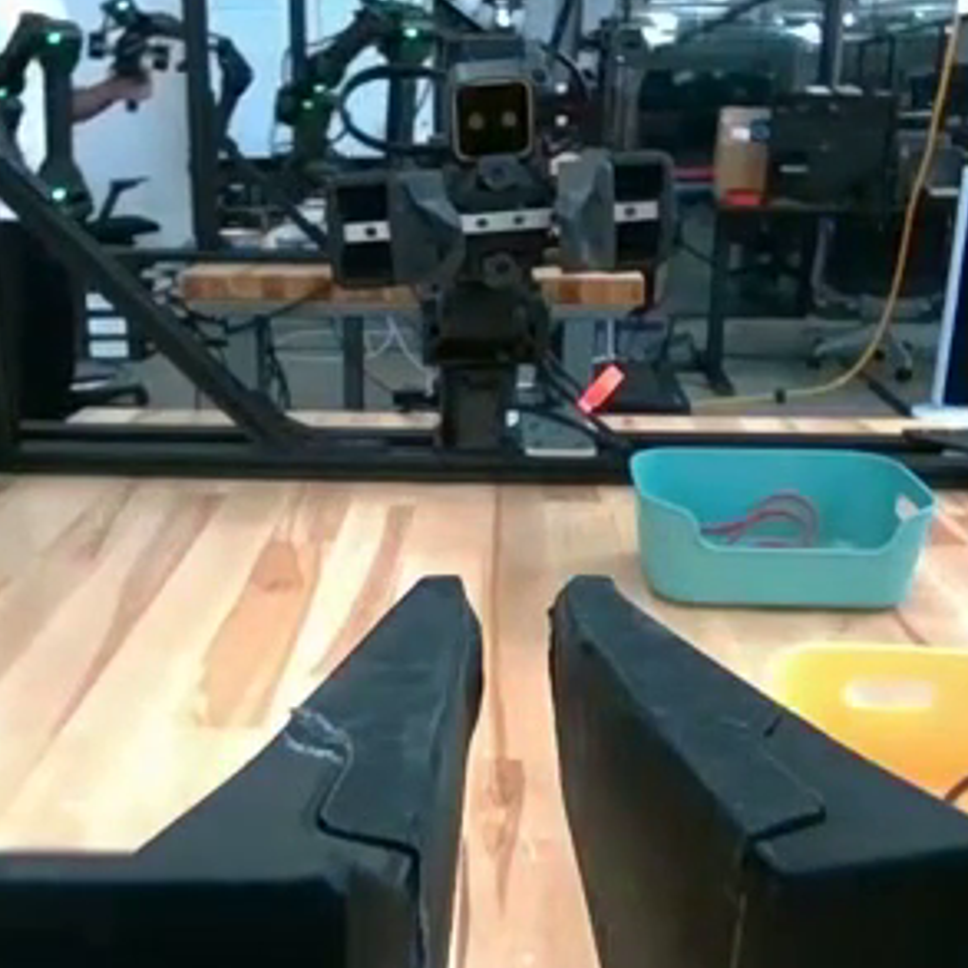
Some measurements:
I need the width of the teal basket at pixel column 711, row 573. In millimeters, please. Somewhere near 143 mm.
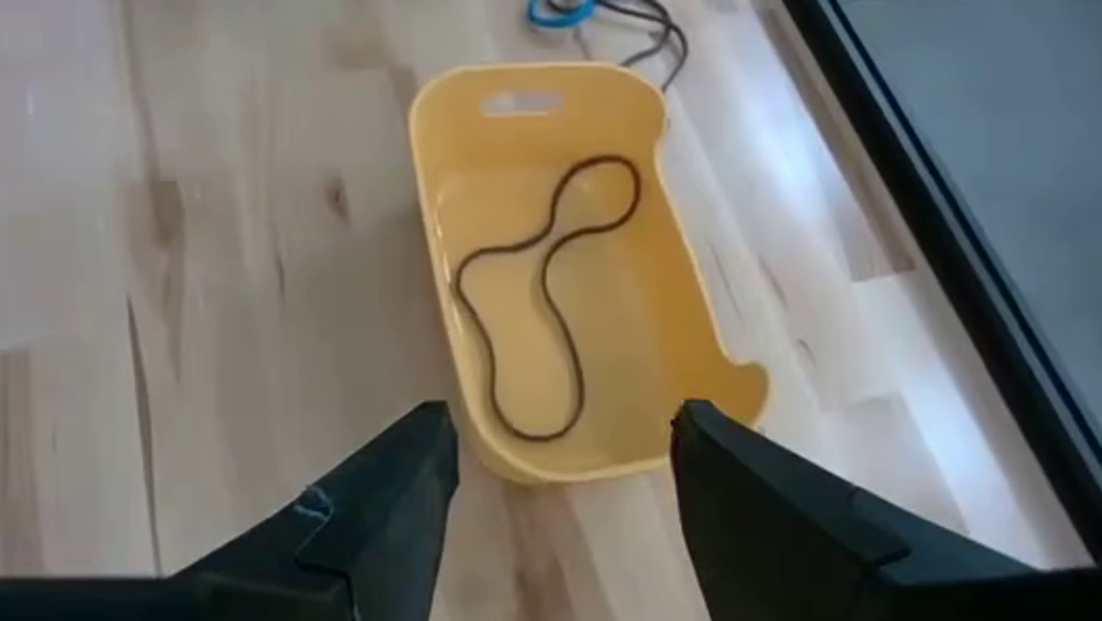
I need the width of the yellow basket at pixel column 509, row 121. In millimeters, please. Somewhere near 98 mm.
